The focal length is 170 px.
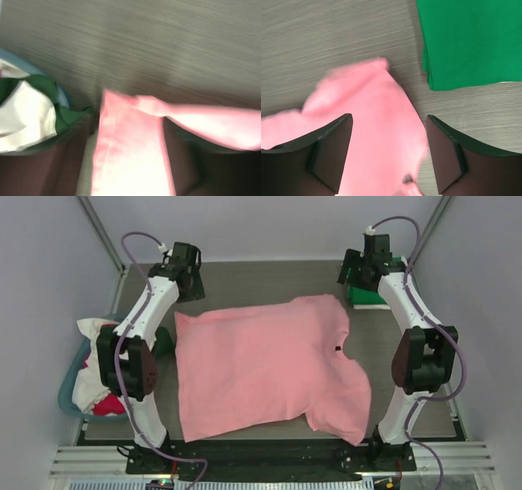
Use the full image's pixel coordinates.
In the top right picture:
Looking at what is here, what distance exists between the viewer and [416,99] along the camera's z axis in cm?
29.9

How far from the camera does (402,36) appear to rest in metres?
0.293

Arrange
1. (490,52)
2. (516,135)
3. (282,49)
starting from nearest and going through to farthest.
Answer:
(490,52) < (516,135) < (282,49)

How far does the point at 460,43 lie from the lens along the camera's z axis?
0.219m

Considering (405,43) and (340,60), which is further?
(340,60)

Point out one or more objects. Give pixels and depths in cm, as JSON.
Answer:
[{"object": "folded bright green t-shirt", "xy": [468, 37], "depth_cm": 21.6}]

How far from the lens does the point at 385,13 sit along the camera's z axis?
295 mm

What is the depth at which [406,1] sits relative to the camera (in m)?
0.286

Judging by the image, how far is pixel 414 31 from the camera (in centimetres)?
28.8

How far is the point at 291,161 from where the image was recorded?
0.199 feet

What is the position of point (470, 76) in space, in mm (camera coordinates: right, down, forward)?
(107, -29, 229)

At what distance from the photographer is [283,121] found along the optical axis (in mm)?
347

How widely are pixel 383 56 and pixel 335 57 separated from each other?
94 mm

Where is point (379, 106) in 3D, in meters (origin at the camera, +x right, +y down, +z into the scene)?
(-0.021, 0.015, 0.307)

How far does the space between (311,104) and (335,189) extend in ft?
0.828

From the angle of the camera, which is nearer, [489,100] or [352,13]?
[489,100]

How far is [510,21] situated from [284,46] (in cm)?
39.2

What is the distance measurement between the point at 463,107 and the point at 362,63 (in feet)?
0.630
